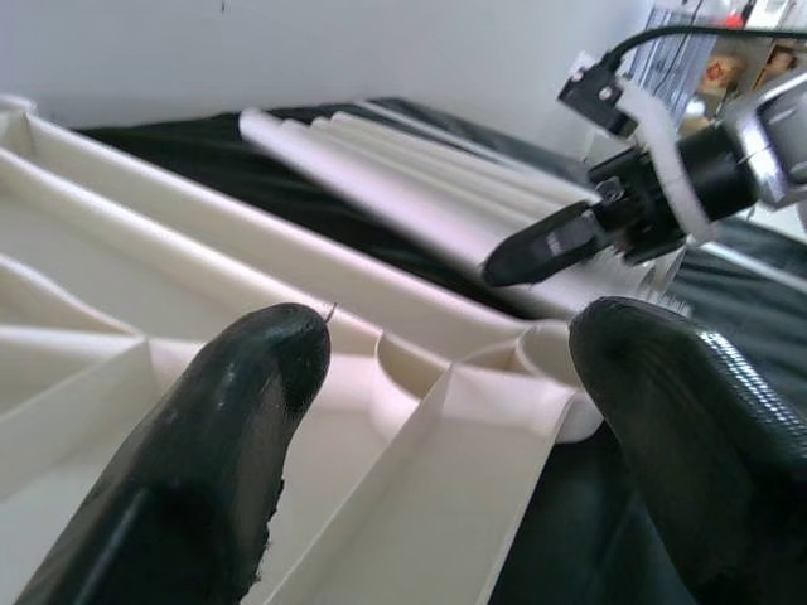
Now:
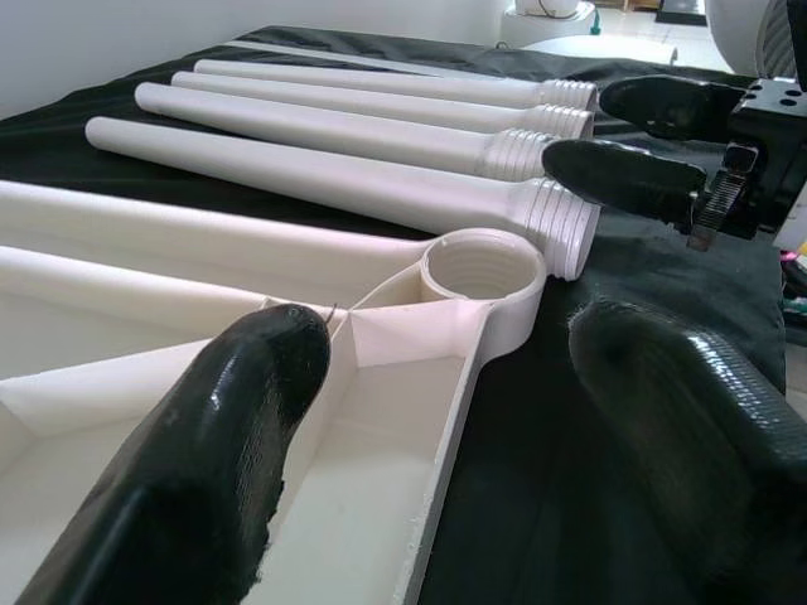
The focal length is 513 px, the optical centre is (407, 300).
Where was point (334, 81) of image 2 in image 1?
[454, 161]
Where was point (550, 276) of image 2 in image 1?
hidden
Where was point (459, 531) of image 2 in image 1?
[510, 586]
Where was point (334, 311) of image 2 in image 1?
[439, 362]
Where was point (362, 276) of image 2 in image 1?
[458, 337]
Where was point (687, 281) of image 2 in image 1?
hidden
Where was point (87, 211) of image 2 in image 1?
[236, 218]
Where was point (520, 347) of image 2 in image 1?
[588, 437]
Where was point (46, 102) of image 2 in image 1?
[199, 115]
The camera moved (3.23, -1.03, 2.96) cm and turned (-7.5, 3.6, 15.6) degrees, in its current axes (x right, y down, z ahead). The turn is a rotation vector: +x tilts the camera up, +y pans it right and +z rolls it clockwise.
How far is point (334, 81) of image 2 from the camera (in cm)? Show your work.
Match in image 1: (454, 161)
Lens distortion: small
With the camera's turn undone = (454, 161) rotated by (7.5, -3.6, -15.6) degrees = (373, 83)
Disparity in x = 373 - 334 = 39 px
Pixels from centre = 373 - 407 = -34 px
Depth = (focal length * move right - pixels from centre * move ahead) / disparity = (513 * 3.23 - (-34) * 2.96) / 39 = (1656.99 - (-100.64)) / 39 = 1757.63 / 39 = 45.1 cm
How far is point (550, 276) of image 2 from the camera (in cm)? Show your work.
Match in image 1: hidden, so can't triangulate
Estimated depth ≈ 27.6 cm
